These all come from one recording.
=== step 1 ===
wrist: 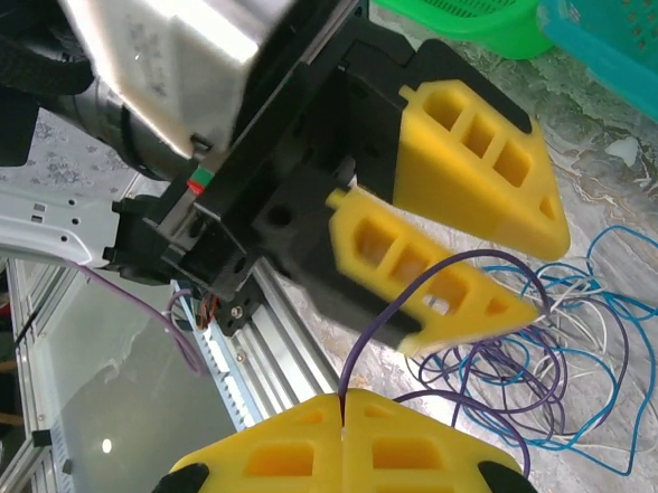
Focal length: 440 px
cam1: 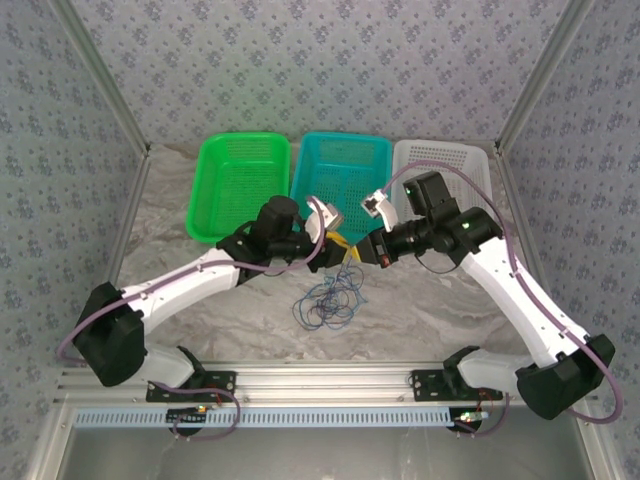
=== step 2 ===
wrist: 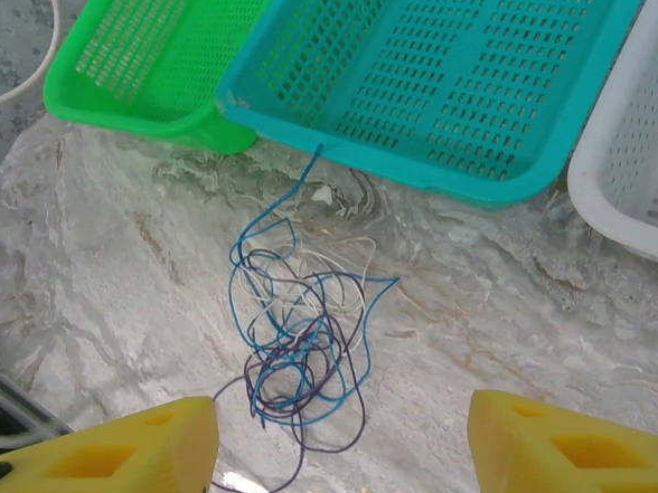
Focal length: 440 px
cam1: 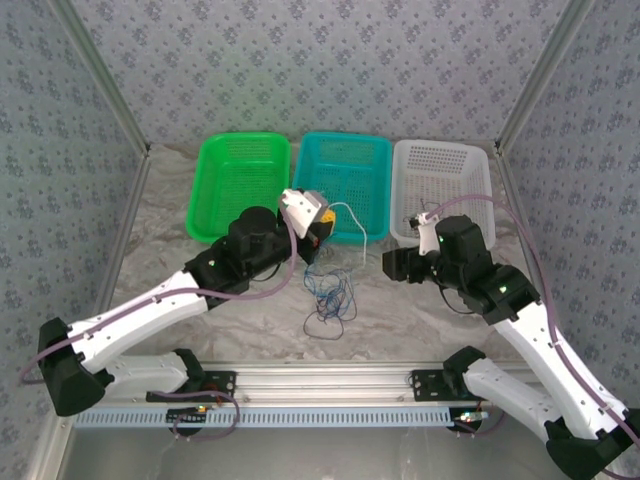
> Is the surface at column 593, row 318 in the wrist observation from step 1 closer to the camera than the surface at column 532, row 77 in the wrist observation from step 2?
Yes.
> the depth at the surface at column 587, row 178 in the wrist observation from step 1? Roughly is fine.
12 inches.
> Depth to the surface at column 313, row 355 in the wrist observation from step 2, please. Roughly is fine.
14 inches.
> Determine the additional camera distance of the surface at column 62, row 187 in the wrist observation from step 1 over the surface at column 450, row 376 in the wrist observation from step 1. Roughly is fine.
14 inches.
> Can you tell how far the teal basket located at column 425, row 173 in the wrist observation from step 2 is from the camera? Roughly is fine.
10 inches.
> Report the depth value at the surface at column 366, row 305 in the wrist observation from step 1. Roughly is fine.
4 inches.
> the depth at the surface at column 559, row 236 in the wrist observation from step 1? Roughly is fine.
5 inches.
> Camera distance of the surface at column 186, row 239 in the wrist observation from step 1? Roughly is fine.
4 inches.
